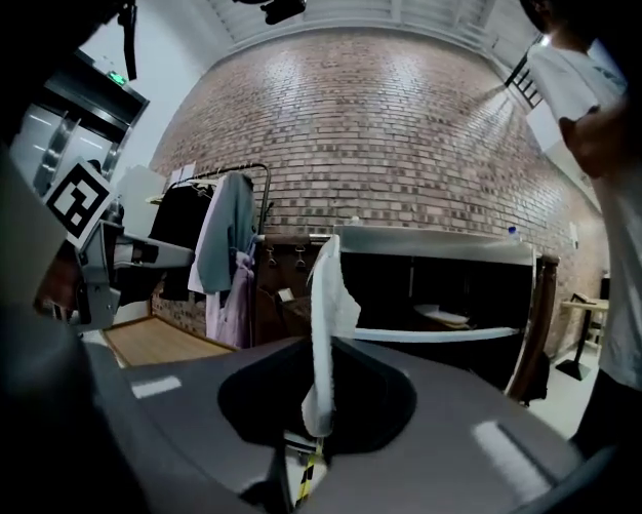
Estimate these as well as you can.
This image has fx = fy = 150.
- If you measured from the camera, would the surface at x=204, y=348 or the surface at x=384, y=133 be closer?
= surface at x=204, y=348
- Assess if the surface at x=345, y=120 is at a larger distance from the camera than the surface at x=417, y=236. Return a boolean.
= true
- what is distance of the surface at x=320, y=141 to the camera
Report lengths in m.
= 0.963
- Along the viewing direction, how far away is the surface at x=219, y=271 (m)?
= 0.504
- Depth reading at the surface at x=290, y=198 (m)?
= 0.964
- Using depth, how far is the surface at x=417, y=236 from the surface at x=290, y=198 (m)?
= 0.813
